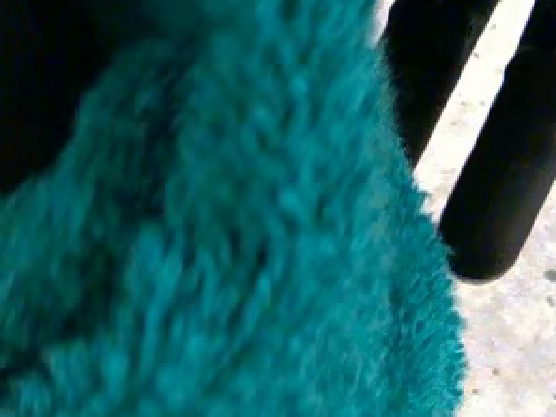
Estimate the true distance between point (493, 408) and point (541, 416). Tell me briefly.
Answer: roughly 32 mm
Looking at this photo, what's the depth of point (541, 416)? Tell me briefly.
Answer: Around 484 mm.
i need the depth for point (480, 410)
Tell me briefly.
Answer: Roughly 486 mm from the viewpoint.
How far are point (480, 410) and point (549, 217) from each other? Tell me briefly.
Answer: My estimate is 139 mm.
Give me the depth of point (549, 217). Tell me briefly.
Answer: Somewhere near 509 mm.
